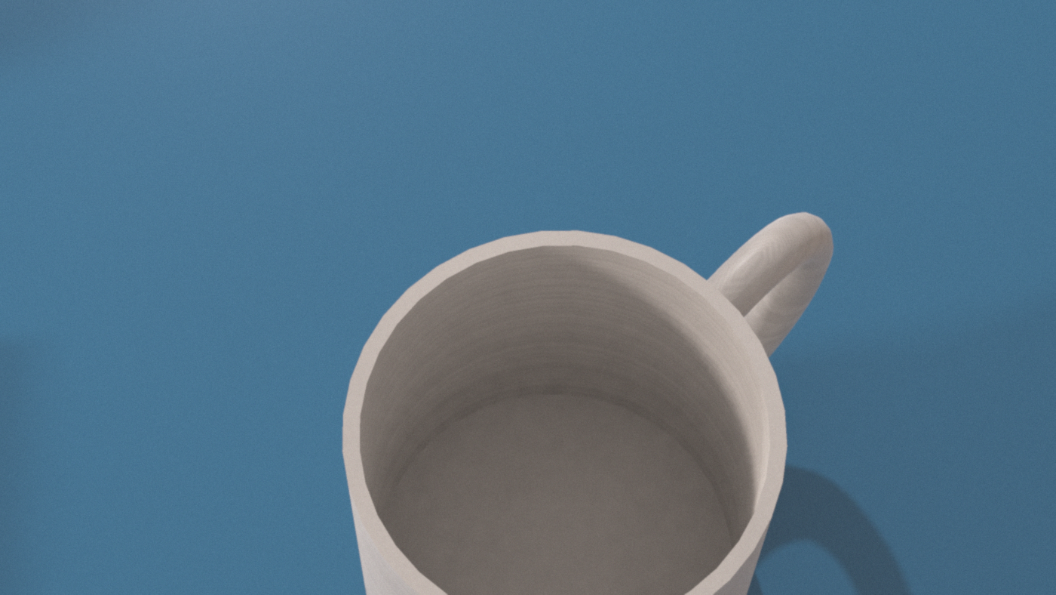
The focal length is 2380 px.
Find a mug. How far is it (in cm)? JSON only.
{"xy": [577, 417], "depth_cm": 50.1}
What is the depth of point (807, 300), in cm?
48.1
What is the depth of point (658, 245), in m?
0.522
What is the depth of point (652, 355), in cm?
47.0
